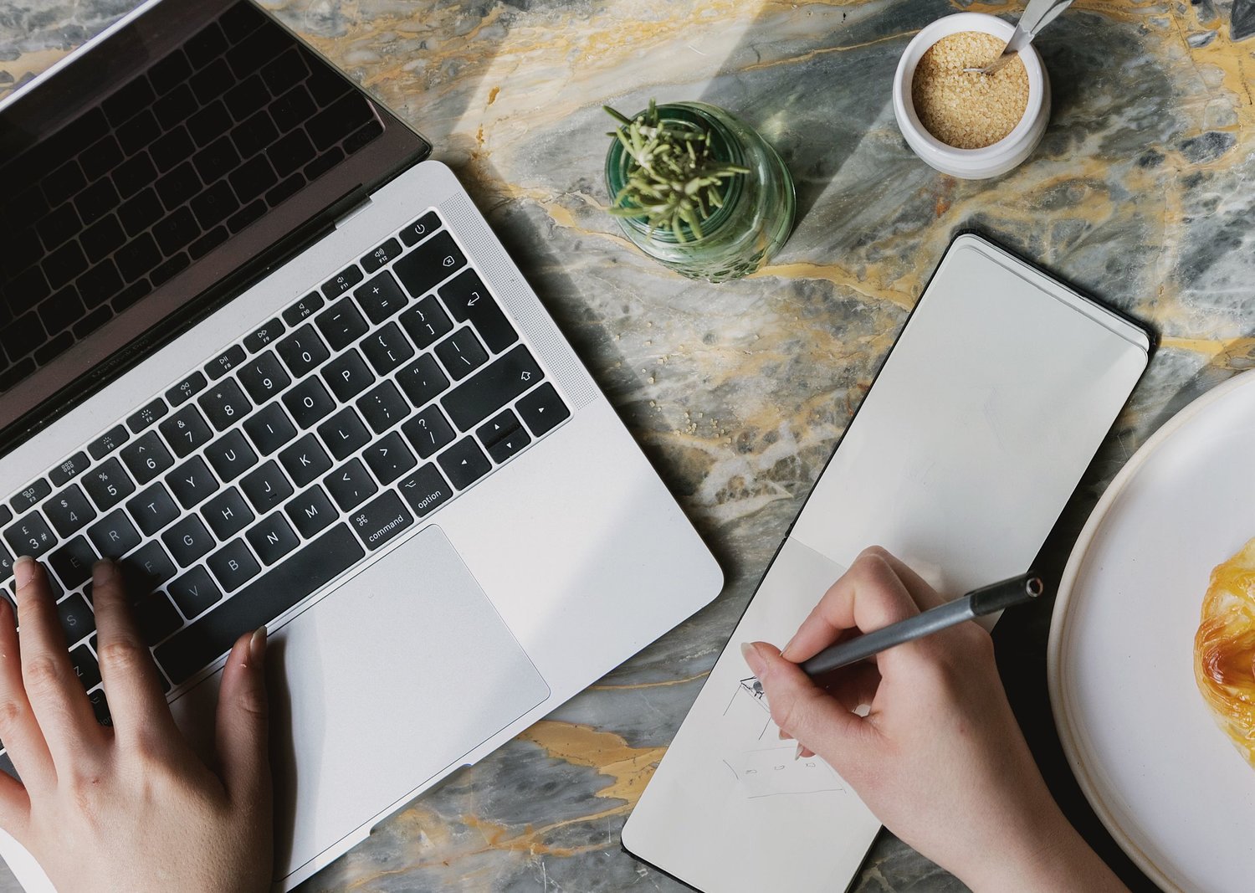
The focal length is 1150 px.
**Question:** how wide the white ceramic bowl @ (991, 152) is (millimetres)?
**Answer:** 65 millimetres

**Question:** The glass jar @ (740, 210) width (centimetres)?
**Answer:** 6.8 centimetres

